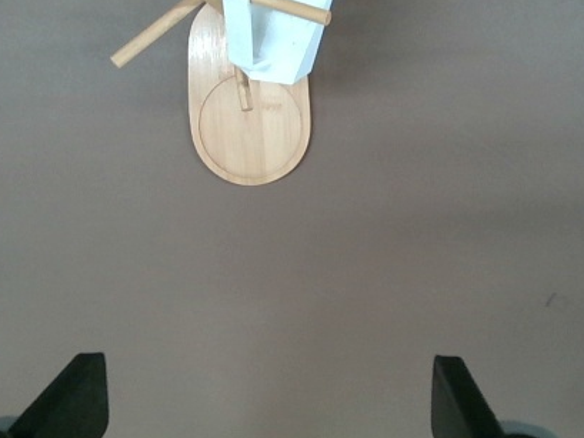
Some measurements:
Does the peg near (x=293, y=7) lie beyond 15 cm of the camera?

yep

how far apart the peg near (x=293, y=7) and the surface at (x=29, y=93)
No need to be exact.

43 cm

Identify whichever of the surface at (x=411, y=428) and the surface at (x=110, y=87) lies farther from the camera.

the surface at (x=411, y=428)

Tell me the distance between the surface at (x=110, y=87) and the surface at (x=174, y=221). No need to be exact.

17 cm

